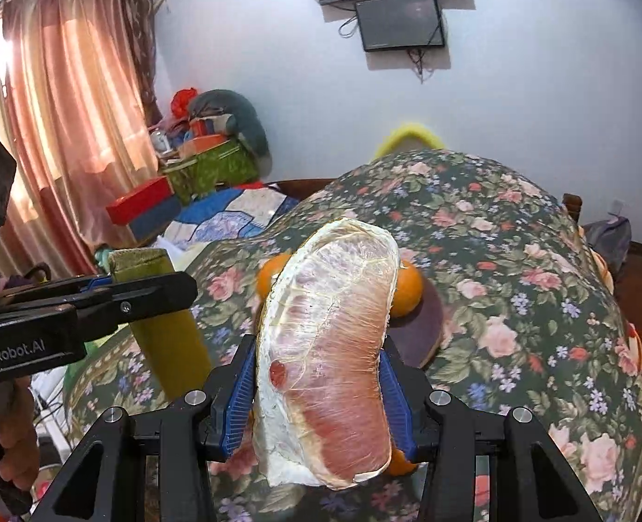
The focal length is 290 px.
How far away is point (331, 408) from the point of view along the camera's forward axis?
0.092 meters

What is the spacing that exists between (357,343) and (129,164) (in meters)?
1.865

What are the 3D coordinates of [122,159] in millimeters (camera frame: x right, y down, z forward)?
(-1214, -638, 1380)

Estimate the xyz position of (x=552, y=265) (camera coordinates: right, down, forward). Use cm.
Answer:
(31.5, 0.2, 29.7)

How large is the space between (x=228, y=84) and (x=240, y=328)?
1813 mm

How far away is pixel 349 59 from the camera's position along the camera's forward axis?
3.984ft

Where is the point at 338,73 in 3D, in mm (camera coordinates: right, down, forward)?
(95, -989, 1282)

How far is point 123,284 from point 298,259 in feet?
0.254

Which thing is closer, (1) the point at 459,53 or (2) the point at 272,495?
(2) the point at 272,495

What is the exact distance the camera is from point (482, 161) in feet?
1.919

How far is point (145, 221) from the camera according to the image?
0.997 meters

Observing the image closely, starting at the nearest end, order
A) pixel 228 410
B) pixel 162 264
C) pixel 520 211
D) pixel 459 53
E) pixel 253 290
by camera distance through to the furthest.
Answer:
pixel 228 410 → pixel 162 264 → pixel 253 290 → pixel 520 211 → pixel 459 53

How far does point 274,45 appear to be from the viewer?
1.289 m

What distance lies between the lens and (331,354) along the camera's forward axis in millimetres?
101

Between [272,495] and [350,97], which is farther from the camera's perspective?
[350,97]

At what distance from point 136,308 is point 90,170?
6.034 feet

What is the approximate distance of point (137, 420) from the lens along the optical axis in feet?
0.207

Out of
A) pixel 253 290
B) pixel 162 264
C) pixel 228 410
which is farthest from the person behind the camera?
pixel 253 290

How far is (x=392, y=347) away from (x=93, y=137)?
1981 millimetres

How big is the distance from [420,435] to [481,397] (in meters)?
0.174

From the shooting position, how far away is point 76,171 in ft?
3.894

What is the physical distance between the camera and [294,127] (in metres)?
1.575

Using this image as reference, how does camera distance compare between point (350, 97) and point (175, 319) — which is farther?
point (350, 97)
